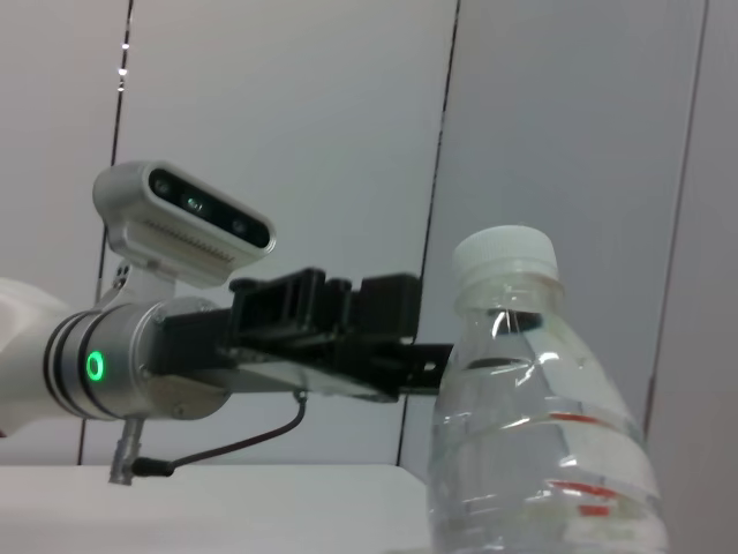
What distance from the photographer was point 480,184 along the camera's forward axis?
2.802ft

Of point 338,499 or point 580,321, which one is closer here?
point 580,321

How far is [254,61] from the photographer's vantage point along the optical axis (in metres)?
0.838

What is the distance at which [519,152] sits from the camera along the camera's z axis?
2.594ft

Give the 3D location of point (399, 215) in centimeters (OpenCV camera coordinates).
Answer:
(3.0, -8.4, 93.0)

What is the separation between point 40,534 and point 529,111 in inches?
25.09

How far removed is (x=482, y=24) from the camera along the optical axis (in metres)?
0.884

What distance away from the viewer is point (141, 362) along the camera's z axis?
328 mm

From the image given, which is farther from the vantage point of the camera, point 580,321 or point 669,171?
point 580,321

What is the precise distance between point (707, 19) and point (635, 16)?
0.087m

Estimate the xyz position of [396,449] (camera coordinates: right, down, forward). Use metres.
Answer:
(0.026, 0.236, 0.963)

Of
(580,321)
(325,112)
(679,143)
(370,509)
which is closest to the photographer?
(679,143)

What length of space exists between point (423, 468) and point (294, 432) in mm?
174

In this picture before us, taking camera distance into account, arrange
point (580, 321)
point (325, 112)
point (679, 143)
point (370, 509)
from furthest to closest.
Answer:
point (325, 112), point (370, 509), point (580, 321), point (679, 143)

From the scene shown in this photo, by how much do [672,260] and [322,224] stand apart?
44.0 centimetres

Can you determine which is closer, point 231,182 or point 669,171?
point 669,171

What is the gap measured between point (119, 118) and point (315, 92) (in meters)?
0.233

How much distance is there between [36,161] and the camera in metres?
0.761

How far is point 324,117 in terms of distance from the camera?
0.878m

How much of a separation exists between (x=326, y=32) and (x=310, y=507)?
0.562 metres

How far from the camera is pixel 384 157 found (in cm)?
91.4

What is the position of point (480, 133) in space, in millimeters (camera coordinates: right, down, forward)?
(128, -179, 865)

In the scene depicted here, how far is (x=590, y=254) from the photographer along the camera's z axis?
2.209 feet
